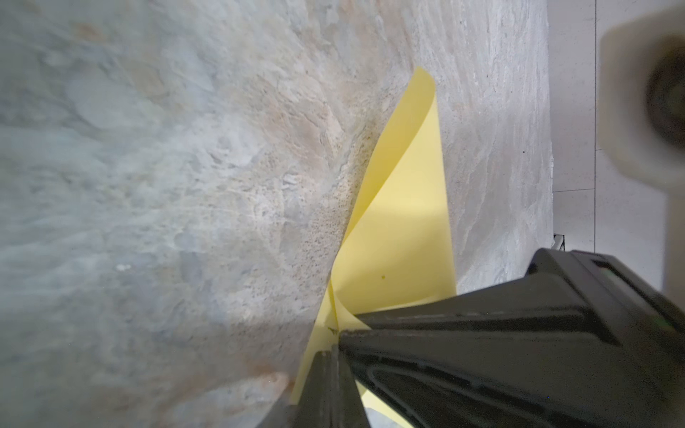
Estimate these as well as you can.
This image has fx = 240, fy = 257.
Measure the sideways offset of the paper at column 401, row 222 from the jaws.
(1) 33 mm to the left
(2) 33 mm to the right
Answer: 2
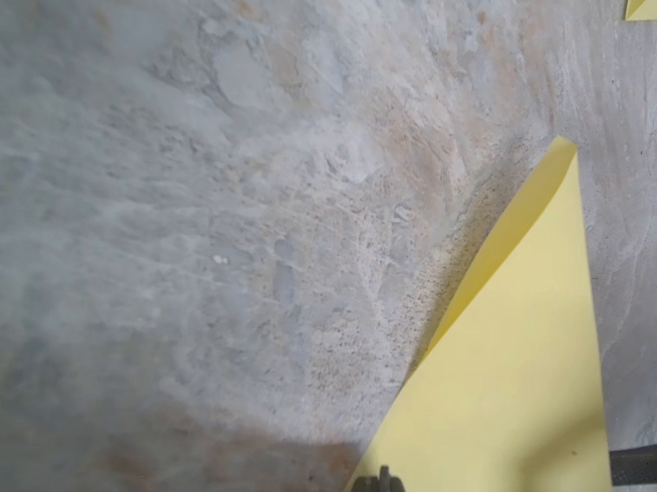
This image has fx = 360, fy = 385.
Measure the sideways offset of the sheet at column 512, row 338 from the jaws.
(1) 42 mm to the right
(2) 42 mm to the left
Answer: 1
